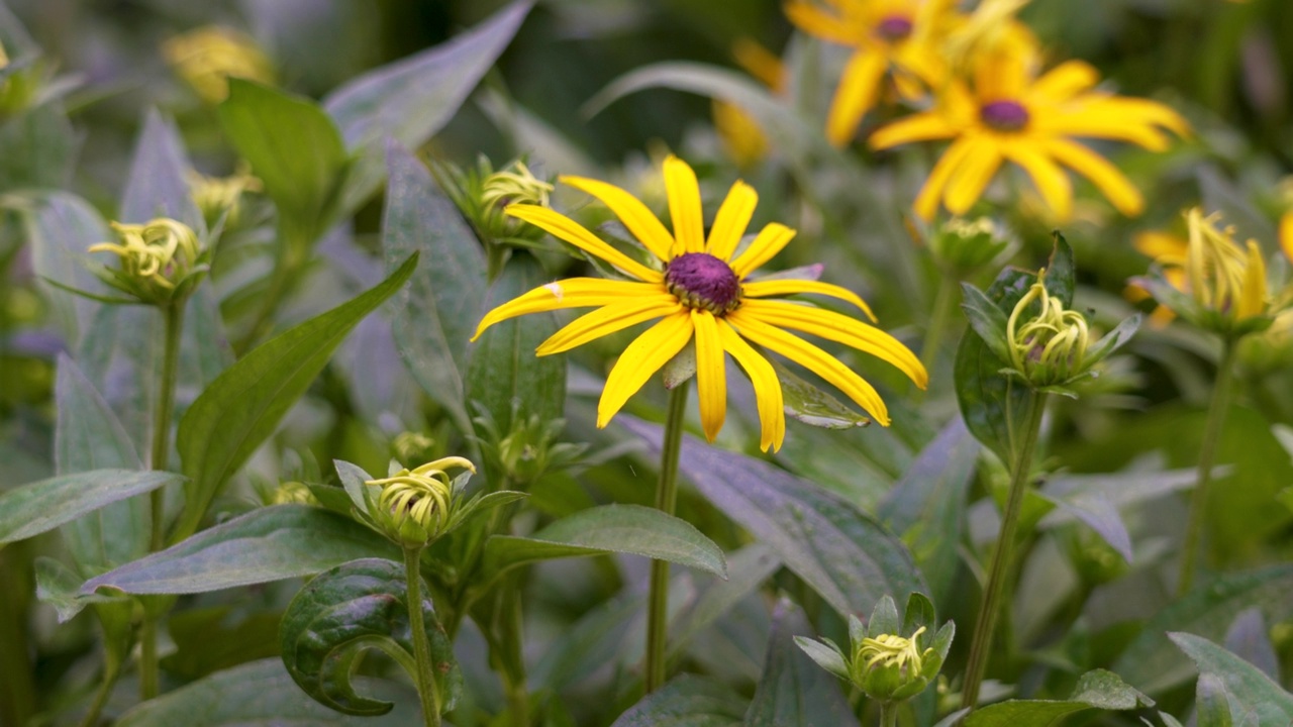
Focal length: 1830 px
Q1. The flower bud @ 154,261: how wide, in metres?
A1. 0.019 m

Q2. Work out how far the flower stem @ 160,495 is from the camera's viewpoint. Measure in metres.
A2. 0.301 m

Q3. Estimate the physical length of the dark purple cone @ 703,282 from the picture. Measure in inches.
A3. 0.5 in

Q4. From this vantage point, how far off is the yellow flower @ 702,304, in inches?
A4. 11.3 in

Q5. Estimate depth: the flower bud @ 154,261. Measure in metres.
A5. 0.290 m

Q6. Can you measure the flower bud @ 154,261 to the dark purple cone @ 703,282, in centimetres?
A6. 8.7 cm

